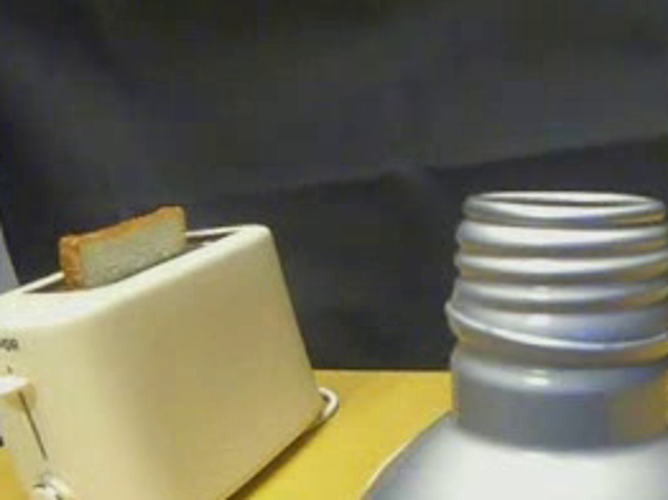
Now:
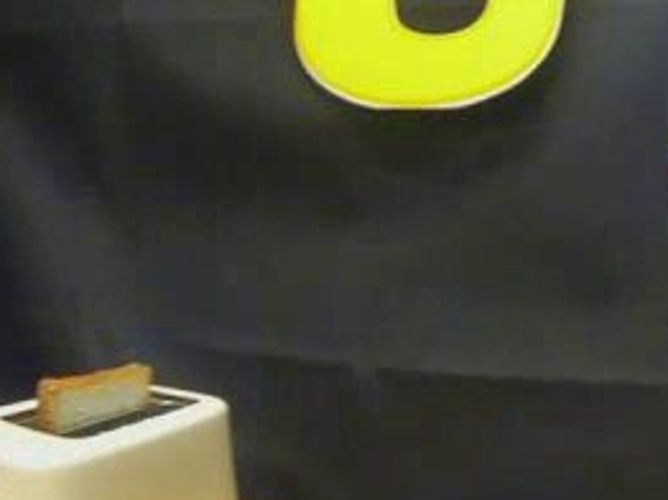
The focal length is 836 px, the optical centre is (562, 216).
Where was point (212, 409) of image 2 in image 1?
[253, 235]
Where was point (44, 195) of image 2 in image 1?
[54, 87]
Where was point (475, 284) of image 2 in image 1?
[517, 59]
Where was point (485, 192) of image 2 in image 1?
out of view
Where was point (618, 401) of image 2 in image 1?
out of view
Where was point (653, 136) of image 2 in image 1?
out of view
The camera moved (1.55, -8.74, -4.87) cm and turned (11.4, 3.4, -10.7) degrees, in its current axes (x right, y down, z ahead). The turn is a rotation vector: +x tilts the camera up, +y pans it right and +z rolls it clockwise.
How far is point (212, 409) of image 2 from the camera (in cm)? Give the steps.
Same point in image 1: (253, 235)
Lens distortion: too large to triangulate
Depth by eye ≈ 54.3 cm
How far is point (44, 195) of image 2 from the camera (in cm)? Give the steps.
Same point in image 1: (54, 87)
Lens distortion: too large to triangulate
Depth by eye ≈ 85.6 cm
